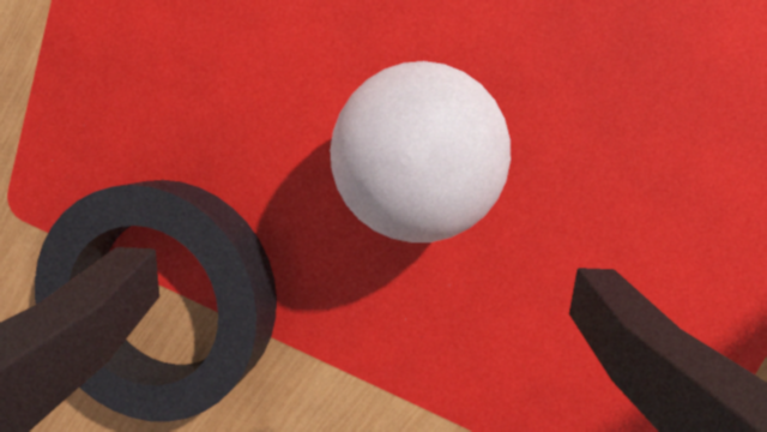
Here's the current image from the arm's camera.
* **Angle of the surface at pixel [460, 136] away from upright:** 54°
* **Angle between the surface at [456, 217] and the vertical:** 39°
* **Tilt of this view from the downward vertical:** 14°
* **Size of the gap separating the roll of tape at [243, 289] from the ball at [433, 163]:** 58 mm
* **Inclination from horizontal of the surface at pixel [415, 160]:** 8°
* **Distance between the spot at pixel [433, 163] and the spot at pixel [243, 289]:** 113 mm
